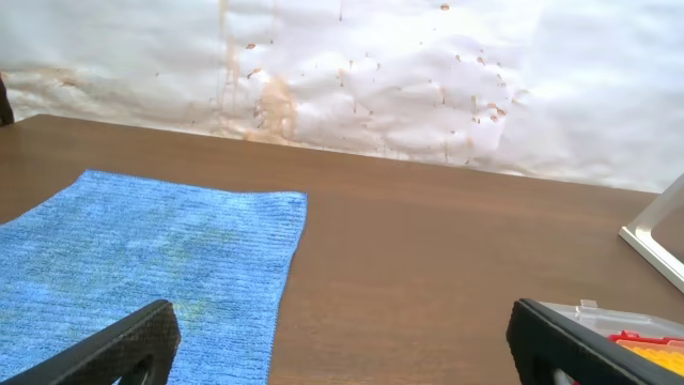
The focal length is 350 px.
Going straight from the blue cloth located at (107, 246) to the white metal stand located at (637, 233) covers 65.0 centimeters.
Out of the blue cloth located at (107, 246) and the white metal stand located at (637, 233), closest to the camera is the blue cloth.
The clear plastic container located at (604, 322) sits 32.5 centimeters from the camera.
